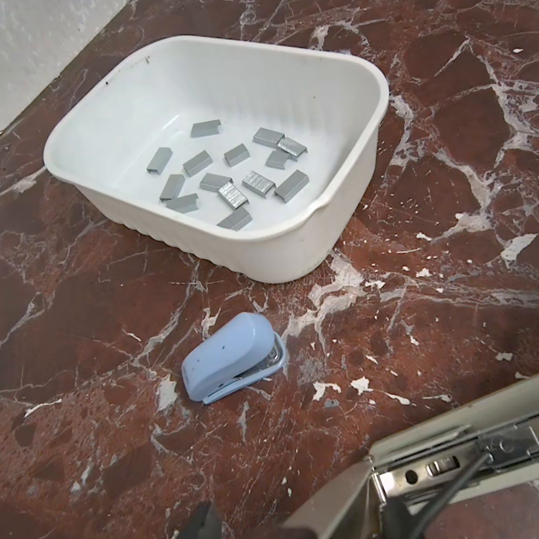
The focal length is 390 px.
the light blue stapler located at x=240, y=354 actual length: 2.3 inches
sensor-to-white tray located at x=314, y=95 distance: 12.2 inches
real distance the light blue stapler located at x=240, y=354 to the white tray located at x=314, y=95: 8.1 inches
